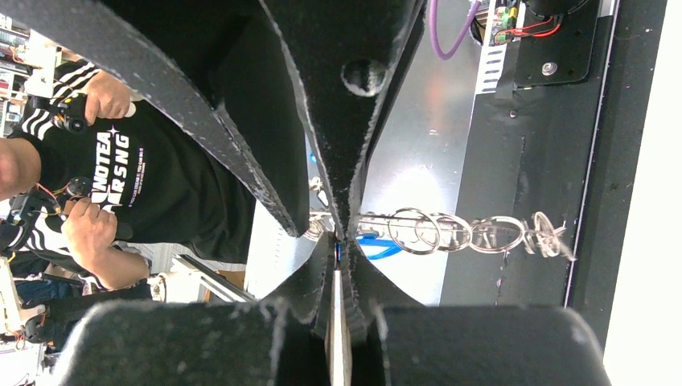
As for the spot at (231, 48) and the spot at (643, 222), the farther away is the spot at (643, 222).
Taking the spot at (257, 192) as the reference, the spot at (618, 305) is farther away by 20.7 centimeters.
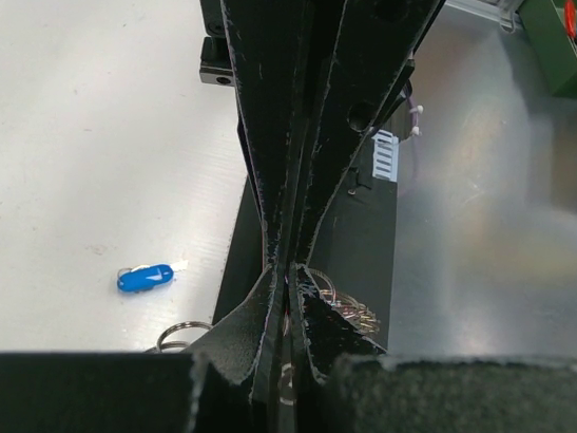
As for the spot at (176, 280) and the spot at (55, 17), the farther away is the spot at (55, 17).
Taking the spot at (277, 259) as the reference, the spot at (4, 172) is farther away by 26.8 centimeters.
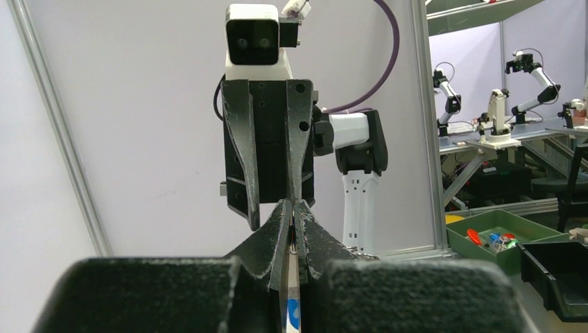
As for the spot at (400, 182) and the spot at (518, 74), the farther away is the spot at (518, 74).
Taking the spot at (237, 275) as the reference, the spot at (445, 139) is farther away by 213.4 centimeters.
